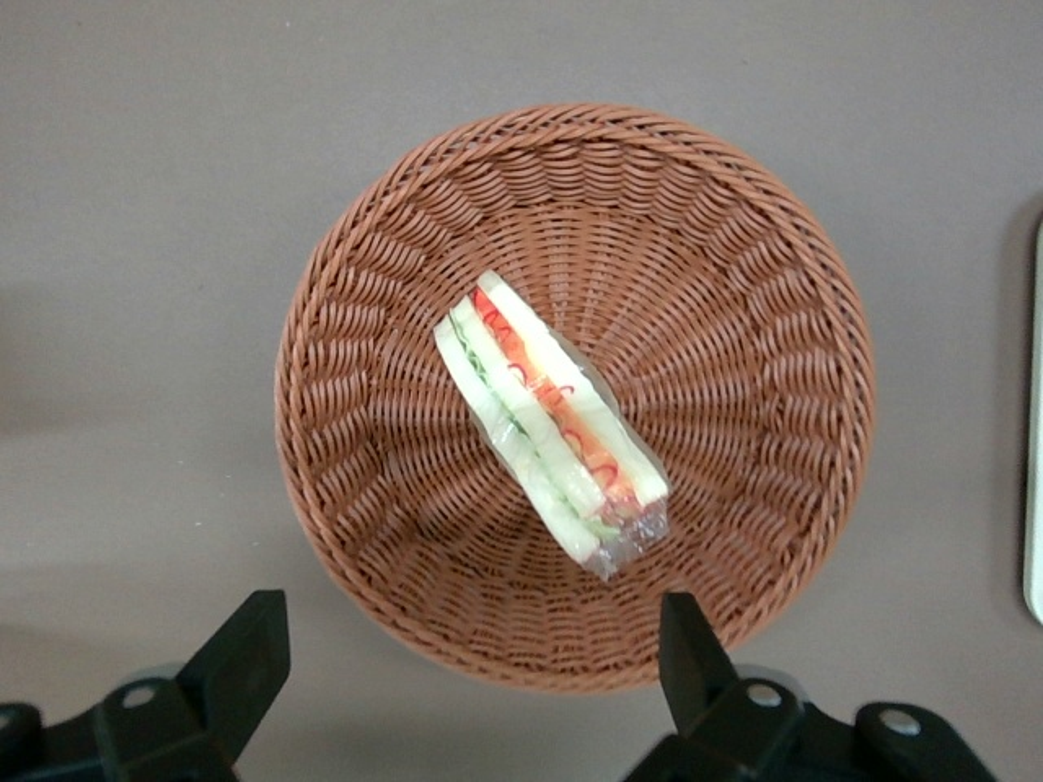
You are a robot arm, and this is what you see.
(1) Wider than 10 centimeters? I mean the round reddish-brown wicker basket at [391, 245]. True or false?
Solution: true
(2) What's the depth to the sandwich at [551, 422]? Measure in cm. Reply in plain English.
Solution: In this image, the depth of the sandwich at [551, 422] is roughly 25.9 centimeters.
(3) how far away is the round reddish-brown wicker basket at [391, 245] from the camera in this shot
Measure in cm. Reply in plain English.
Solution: The distance between the lens and the round reddish-brown wicker basket at [391, 245] is 31.2 centimeters.
